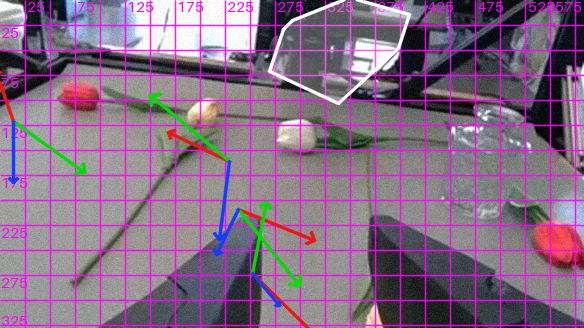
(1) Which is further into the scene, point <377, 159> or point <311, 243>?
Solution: Point <377, 159>
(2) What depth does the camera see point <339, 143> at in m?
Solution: Approximately 0.579 m
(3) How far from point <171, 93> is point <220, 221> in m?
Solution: Approximately 0.310 m
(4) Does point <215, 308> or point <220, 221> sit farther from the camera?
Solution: Point <220, 221>
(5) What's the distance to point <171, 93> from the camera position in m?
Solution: Approximately 0.665 m
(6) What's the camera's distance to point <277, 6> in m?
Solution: Approximately 0.727 m
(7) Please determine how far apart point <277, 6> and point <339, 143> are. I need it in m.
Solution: Approximately 0.268 m
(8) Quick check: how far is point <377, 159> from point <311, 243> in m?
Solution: Approximately 0.198 m
